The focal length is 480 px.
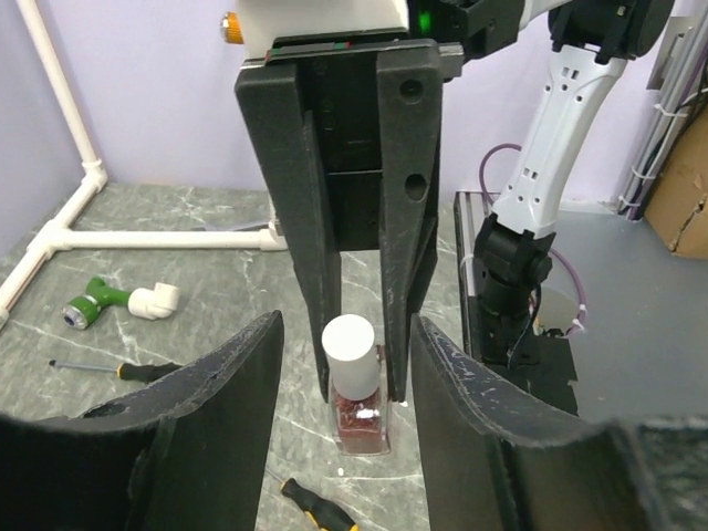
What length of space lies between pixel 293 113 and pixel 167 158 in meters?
0.81

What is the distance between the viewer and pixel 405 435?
0.52 metres

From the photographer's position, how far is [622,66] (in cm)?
44.4

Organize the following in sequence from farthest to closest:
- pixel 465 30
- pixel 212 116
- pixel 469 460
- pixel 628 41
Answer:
pixel 212 116
pixel 628 41
pixel 465 30
pixel 469 460

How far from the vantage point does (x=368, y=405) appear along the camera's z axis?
0.16m

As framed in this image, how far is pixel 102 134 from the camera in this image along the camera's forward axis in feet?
2.86

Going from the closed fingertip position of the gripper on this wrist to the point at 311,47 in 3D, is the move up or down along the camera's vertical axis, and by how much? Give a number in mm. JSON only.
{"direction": "up", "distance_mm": 95}

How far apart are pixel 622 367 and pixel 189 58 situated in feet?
2.54

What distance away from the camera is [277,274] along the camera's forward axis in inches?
28.10

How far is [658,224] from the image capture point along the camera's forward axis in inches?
30.28

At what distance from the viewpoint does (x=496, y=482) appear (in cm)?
5.3

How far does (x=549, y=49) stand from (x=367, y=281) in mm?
439

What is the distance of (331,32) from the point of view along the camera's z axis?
17.1 cm

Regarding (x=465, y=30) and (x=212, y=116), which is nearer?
(x=465, y=30)

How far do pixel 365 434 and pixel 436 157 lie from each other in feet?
0.33

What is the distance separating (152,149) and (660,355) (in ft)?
2.87

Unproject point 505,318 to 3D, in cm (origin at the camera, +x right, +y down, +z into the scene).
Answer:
(19.4, 6.7, 60.7)

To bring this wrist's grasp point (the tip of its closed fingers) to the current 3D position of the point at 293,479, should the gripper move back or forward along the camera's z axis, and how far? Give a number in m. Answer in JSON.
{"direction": "forward", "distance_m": 0.320}

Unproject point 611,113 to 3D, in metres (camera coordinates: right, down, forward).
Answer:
(0.412, -0.244, 0.750)

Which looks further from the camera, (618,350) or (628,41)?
(618,350)

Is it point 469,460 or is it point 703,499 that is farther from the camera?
point 469,460

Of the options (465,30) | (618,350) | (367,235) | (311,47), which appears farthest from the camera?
(618,350)

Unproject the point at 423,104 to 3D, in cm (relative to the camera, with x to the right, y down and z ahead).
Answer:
(2.3, -5.3, 15.8)

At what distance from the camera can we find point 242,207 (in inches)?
33.31

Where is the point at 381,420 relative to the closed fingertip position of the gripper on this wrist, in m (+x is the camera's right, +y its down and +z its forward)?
(0.012, 0.036, 0.017)

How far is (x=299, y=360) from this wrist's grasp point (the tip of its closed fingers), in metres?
0.46

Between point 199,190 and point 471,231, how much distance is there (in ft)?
1.63
